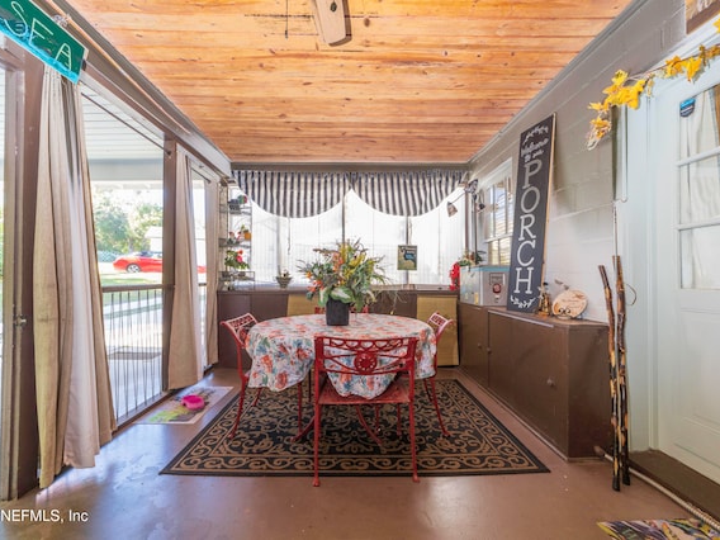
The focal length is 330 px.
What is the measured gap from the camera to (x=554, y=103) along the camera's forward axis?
2.68 metres

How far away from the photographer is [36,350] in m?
1.70

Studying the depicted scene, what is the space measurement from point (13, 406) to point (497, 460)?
8.92 ft

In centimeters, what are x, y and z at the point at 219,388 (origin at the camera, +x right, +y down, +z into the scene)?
(-144, 122, 333)

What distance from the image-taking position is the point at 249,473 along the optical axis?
1.92 metres

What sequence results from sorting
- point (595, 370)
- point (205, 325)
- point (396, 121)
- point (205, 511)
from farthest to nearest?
point (205, 325) > point (396, 121) > point (595, 370) > point (205, 511)

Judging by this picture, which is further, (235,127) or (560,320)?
(235,127)

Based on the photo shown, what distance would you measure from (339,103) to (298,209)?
6.06ft

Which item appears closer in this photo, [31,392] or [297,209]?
[31,392]

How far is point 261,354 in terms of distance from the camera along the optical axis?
2.04m

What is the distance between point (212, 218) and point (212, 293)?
0.91 meters

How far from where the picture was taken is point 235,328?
2450mm

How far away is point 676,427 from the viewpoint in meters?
1.93

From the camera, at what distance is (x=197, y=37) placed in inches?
82.7

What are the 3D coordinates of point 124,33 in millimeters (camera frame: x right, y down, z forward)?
(-1497, -1504, 2054)

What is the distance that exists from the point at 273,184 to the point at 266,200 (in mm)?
247

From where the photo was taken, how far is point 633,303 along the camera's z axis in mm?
2018

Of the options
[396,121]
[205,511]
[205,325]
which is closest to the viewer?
[205,511]

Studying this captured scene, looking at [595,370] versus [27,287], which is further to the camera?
[595,370]

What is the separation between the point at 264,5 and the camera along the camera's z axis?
1877mm

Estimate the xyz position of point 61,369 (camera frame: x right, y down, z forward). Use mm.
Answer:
(-1644, 547, 1773)

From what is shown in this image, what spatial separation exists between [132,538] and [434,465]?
158 centimetres

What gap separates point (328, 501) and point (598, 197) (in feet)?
8.29
